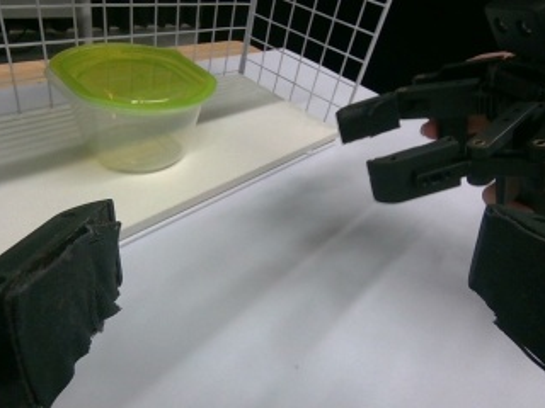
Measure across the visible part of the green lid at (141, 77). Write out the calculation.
Real size ≈ 10.9 cm
Edges: (51, 71), (215, 83)
Apparent size = sqrt((215 - 51)^2 + (83 - 71)^2) = 164 px
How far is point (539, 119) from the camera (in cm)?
17.2
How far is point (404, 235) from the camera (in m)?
0.310
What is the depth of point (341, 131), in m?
0.251
